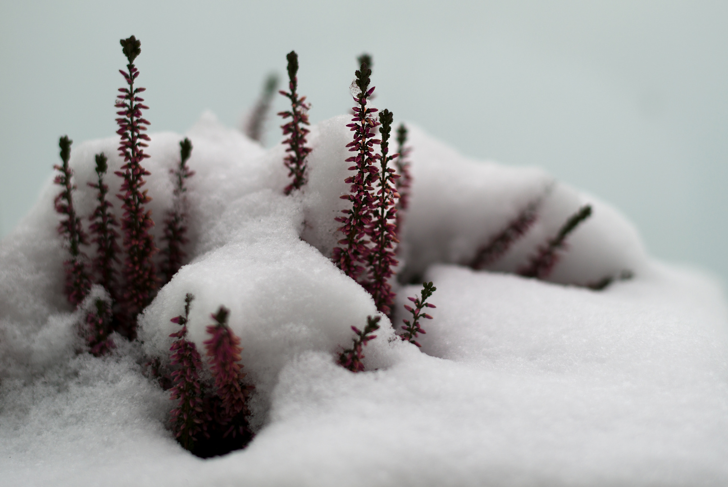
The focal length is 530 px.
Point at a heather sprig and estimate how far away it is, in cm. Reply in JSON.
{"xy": [134, 193], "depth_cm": 19.2}
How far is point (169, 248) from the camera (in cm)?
21.7
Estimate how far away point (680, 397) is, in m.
0.164
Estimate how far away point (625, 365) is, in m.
0.179
